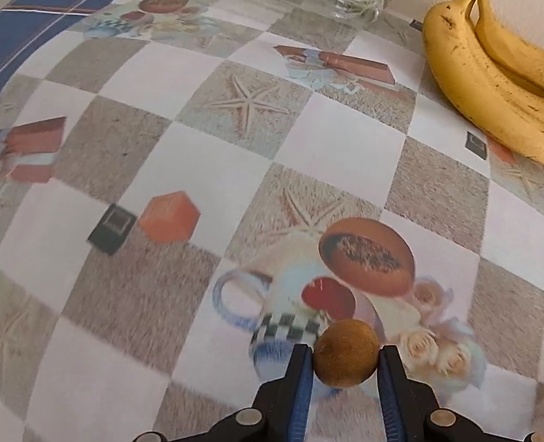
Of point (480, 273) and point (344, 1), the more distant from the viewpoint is point (344, 1).
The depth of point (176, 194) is 16.9 centimetres.
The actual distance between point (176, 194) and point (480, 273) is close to 17.4 centimetres.
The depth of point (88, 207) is 16.2 centimetres.
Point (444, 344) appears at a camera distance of 14.5 centimetres.
